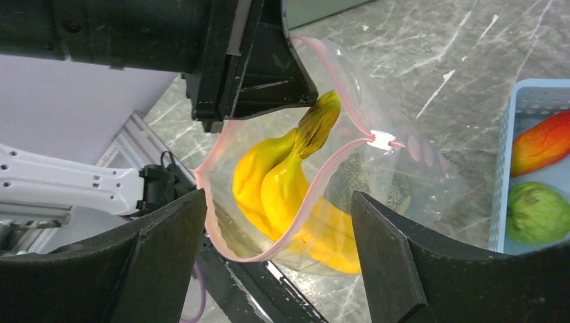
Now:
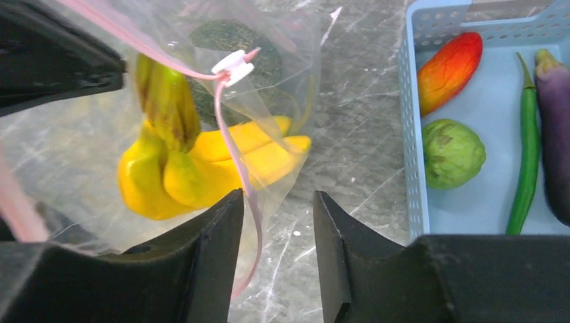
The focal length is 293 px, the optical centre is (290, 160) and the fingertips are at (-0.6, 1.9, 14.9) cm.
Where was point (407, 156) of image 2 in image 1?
[494, 208]
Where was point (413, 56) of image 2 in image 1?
[512, 125]
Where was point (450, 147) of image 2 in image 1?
[536, 207]
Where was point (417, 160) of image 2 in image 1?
[500, 212]
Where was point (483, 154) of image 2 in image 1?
[569, 221]
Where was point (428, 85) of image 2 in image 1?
[525, 150]
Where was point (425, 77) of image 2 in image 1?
[523, 142]
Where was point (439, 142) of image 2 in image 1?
[525, 201]
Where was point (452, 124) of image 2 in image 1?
[542, 188]
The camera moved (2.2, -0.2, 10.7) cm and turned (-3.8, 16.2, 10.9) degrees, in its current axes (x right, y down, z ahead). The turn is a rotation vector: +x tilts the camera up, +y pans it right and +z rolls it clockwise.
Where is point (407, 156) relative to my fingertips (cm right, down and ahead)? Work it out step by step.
Match in image 1: (494, 208)
Lens distortion: small, but the point shifts too little to triangulate reliably
Depth ~ 33.2 cm
Right of the camera ~ 13.4 cm
Down from the camera ~ -0.4 cm
Offset = (right, down, depth) - fingertips = (13.4, -0.4, 33.2) - (-0.6, 1.9, 14.9) = (14.0, -2.3, 18.3) cm
Is that point where the fingertips would close? no
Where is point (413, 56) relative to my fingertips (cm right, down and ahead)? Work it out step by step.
Match in image 1: (512, 125)
Lens distortion: small
With the camera's turn undone = (512, 125) rotated by (3.8, -16.2, -10.9) degrees = (394, 83)
Shift in y = 83 - 56 = 27 px
Pixels from centre = 83 - 160 = -77 px
Depth = (focal length * move down - pixels from centre * move ahead) / shift = (293 * (-0.2) - (-77) * 10.7) / 27 = (-58.6 - (-823.9)) / 27 = 765.3 / 27 = 28.3 cm
Right of the camera = (x - centre x) * depth / focal length = (413 - 290) * 28.3 / 293 = 11.9 cm
Down from the camera = (y - centre y) * depth / focal length = (56 - 160) * 28.3 / 293 = -10.0 cm
Offset = (right, down, depth) - fingertips = (11.9, -10.0, 28.3) - (-0.6, 1.9, 14.9) = (12.5, -11.9, 13.4) cm
Is that point where the fingertips would close? no
